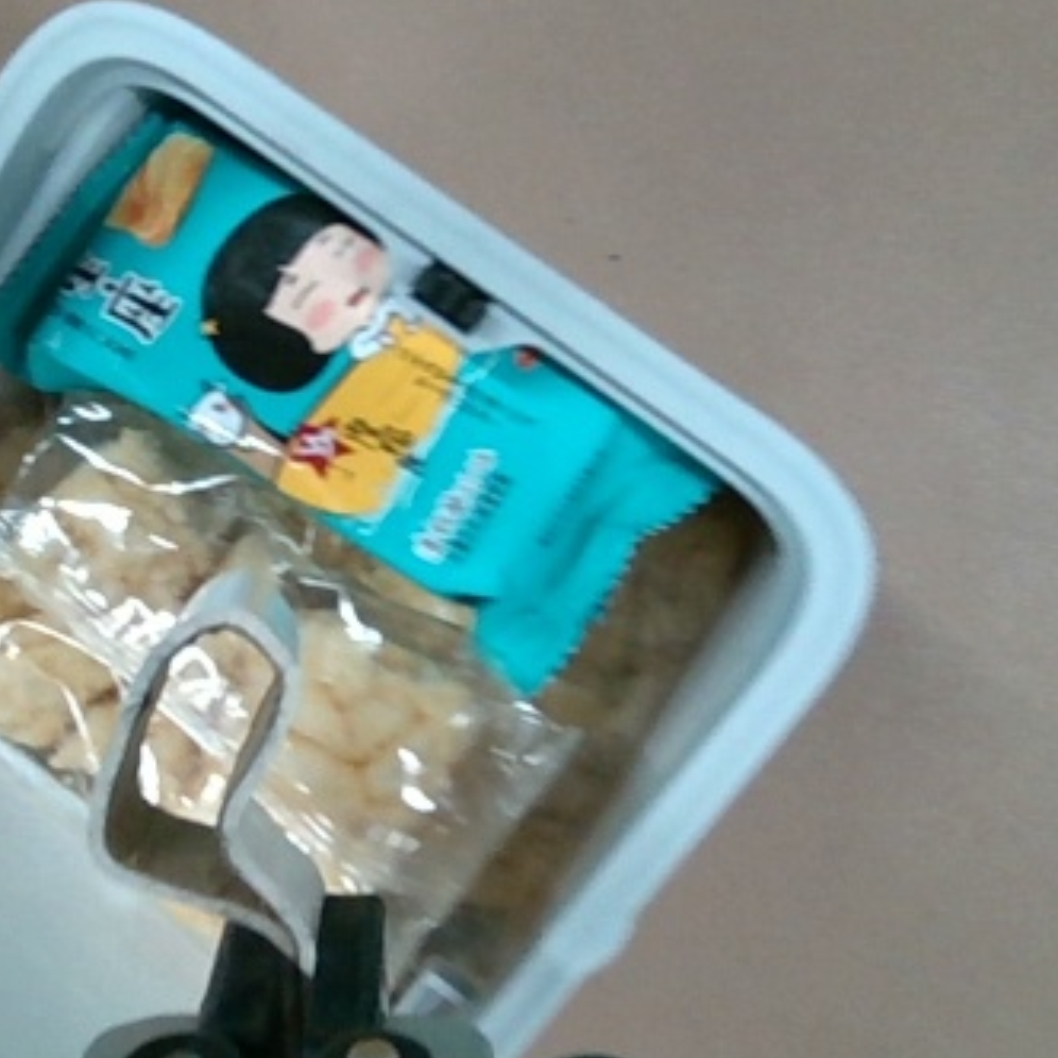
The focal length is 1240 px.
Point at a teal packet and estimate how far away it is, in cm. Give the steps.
Position in the image: (192, 285)
Endpoints: (62, 214), (623, 567)
Size in the image = sqrt((623 - 62)^2 + (567 - 214)^2) = 663 px
Real size ≈ 10.7 cm
Distance = focal length * real size / size in the image = 1240 * 10.7 / 663 = 20.0 cm
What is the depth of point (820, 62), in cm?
27.5
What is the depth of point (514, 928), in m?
0.195
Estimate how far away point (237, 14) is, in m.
0.296
